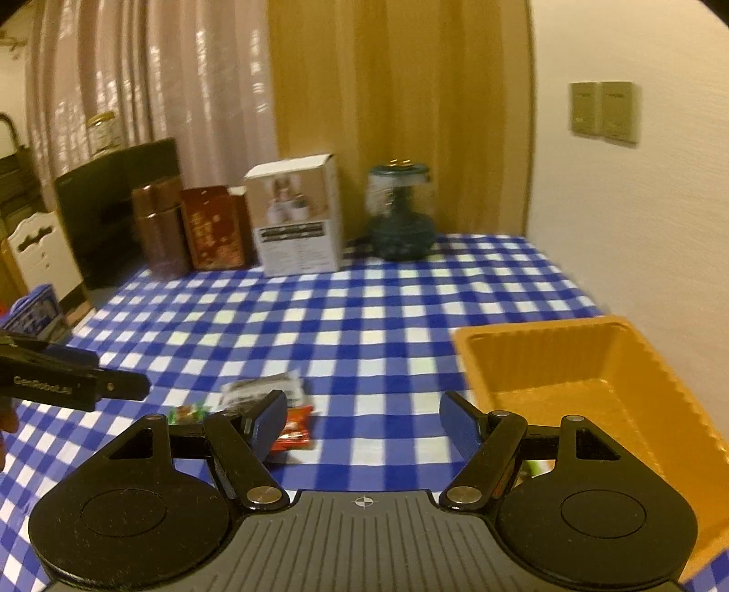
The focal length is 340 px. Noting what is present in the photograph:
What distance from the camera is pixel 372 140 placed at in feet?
1.890

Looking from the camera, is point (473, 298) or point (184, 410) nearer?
point (184, 410)

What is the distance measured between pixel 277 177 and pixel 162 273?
1.000ft

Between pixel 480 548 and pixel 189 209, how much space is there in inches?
25.13

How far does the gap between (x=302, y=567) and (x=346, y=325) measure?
1.305 feet

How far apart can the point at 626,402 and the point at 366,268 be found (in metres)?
0.438

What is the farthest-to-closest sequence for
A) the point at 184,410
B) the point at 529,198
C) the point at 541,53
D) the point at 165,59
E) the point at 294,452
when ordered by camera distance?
the point at 165,59 > the point at 529,198 > the point at 541,53 > the point at 184,410 > the point at 294,452

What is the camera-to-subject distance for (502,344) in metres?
0.298

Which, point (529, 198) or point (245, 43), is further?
point (245, 43)

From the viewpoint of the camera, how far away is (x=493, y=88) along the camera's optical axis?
0.511m

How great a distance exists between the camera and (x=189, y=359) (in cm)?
39.2

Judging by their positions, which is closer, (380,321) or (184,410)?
(184,410)

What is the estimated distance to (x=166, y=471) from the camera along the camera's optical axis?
2.28 inches

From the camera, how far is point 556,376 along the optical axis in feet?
1.013

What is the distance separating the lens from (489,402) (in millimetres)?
226

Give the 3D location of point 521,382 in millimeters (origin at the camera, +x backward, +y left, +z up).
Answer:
(-311, -158, -68)

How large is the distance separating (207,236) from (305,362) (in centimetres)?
35.0

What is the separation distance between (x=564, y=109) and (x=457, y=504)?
629 mm

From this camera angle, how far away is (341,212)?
624mm

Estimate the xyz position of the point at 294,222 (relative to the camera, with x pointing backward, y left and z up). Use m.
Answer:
(-0.523, 0.107, 0.146)

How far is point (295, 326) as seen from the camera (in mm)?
442

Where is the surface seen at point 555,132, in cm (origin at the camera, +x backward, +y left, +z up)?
(-47.7, -34.7, 32.6)

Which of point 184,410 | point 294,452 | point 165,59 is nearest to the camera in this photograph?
point 294,452
